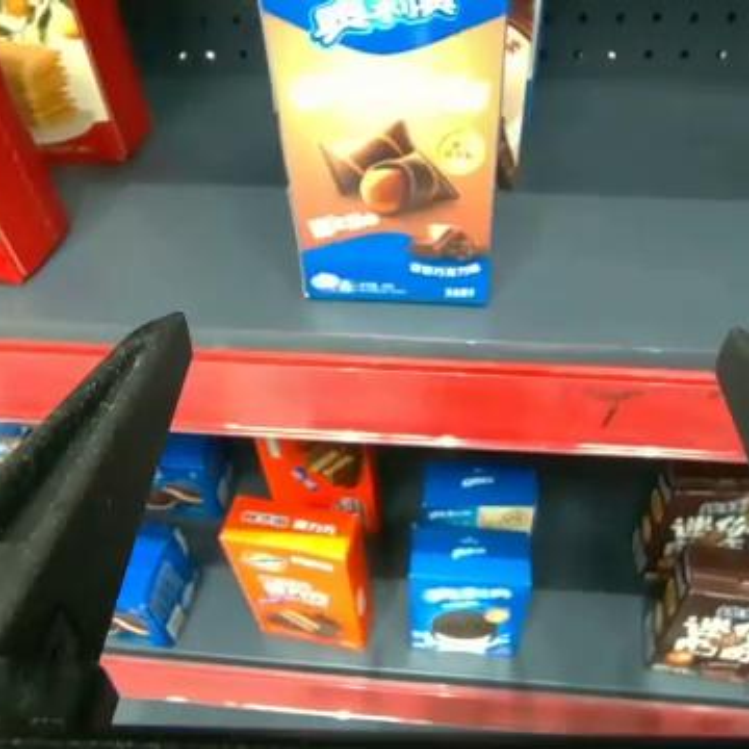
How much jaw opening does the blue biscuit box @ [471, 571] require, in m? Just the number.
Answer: 0.097
